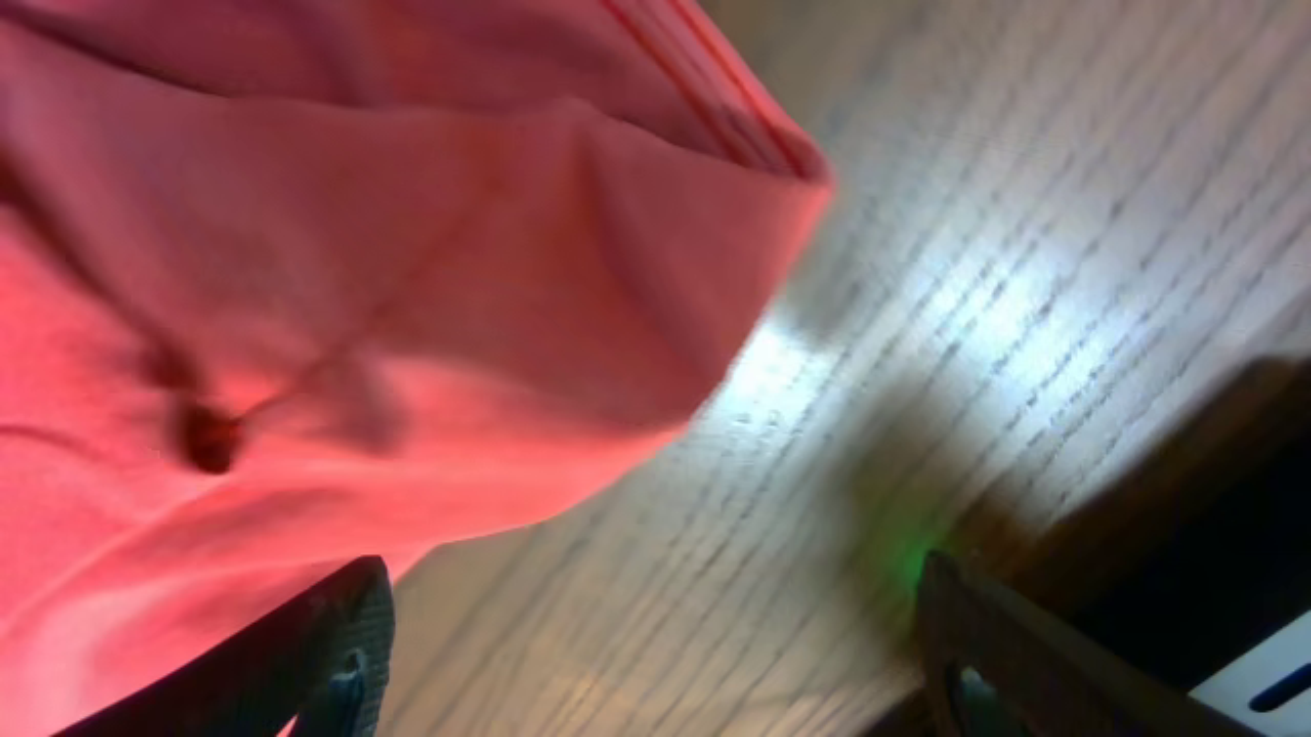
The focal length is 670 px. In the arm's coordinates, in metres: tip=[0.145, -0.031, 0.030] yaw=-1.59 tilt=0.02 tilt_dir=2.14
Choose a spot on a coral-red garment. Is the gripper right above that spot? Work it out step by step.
Coral-red garment: at (406, 226)
Spot straight below the gripper: (653, 443)
Gap right in the image ~ -0.045 m
Gap up in the image ~ 0.044 m
Image right, in the arm's axes = (cos(yaw), sin(yaw)) = (cos(-1.59), sin(-1.59)) = (-0.019, -1.000)
Image up, in the arm's axes = (-sin(yaw), cos(yaw)) = (1.000, -0.019)
Move = gap right * image right + gap up * image up = -0.045 * (-0.019, -1.000) + 0.044 * (1.000, -0.019) = (0.045, 0.044) m
New position = tip + move = (0.145, -0.031) + (0.045, 0.044) = (0.190, 0.013) m
Length of the move = sqrt(0.045**2 + 0.044**2) = 0.063 m
Lined up (within 0.02 m)? 0.063 >= 0.02, so no
